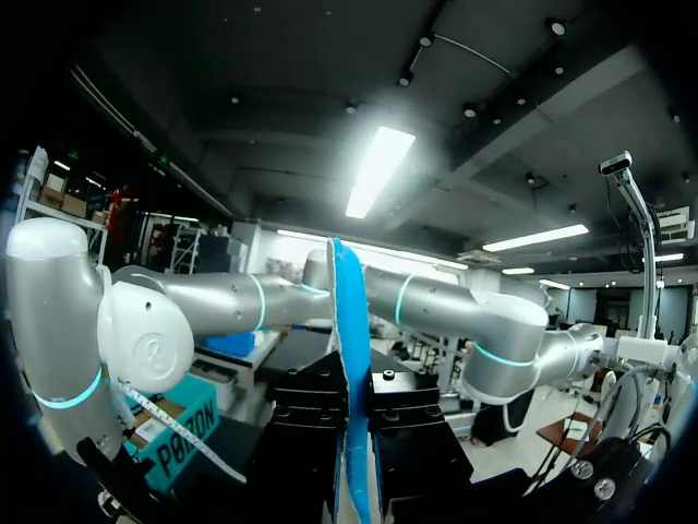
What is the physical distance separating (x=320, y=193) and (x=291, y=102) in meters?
2.091

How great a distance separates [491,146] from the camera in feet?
4.993

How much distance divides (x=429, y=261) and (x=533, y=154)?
349.0 centimetres

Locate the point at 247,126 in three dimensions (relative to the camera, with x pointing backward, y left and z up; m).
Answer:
(-2.312, 1.406, 1.838)

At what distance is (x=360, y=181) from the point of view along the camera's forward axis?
255.5 centimetres

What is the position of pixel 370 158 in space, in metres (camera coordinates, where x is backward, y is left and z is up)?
(-2.061, -0.138, 1.066)

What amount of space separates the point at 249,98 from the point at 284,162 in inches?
51.95

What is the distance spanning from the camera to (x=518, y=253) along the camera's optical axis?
4.520 meters

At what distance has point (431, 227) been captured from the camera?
466.1 cm

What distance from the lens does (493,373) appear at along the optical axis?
12.00 inches

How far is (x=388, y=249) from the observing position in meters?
4.982

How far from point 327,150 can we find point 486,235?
3.468 metres

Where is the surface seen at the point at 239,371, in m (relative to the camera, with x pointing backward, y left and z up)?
(-1.188, 0.719, -0.634)

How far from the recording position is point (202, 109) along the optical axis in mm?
1898

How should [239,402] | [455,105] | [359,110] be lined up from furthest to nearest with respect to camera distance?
[359,110] → [455,105] → [239,402]

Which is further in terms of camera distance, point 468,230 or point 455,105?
point 468,230

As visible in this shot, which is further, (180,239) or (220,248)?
(180,239)

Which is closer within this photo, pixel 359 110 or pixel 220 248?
pixel 220 248

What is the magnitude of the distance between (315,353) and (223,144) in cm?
323.6

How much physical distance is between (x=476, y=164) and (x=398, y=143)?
79.3cm

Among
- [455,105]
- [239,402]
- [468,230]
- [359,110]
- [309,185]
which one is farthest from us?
[468,230]

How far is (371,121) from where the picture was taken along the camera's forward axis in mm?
2113

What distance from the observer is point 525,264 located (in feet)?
16.102
